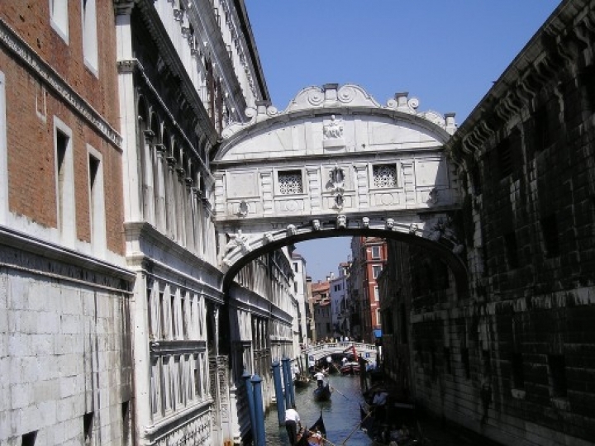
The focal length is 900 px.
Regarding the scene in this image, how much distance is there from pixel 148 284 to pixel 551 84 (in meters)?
7.38

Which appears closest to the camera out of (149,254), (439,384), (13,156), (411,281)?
(13,156)

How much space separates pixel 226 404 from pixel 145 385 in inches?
383

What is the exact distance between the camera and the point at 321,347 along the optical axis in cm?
7362

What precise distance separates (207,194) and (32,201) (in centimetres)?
1228

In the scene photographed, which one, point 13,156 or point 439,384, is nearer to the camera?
point 13,156

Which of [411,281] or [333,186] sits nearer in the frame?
[333,186]

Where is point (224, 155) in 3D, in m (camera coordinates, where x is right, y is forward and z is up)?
(-1.80, 22.23, 1.66)

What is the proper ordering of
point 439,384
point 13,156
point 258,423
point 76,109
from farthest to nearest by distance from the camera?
1. point 439,384
2. point 258,423
3. point 76,109
4. point 13,156

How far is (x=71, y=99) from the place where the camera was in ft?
35.0

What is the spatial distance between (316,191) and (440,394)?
7725 mm

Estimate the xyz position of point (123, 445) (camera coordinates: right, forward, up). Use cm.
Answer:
(-235, 1216, -300)

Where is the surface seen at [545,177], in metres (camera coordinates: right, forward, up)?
(4.27, 15.49, 0.79)

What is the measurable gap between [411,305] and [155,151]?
1757 centimetres

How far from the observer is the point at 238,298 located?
89.7ft

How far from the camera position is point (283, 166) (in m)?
22.2

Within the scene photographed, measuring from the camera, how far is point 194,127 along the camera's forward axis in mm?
19609

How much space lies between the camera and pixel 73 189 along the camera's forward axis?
10672 mm

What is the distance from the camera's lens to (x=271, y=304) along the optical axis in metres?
41.4

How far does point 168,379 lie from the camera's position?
15.1m

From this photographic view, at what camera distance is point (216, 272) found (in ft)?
70.2

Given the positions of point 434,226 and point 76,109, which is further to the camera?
point 434,226

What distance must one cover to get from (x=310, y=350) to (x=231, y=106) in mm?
45212
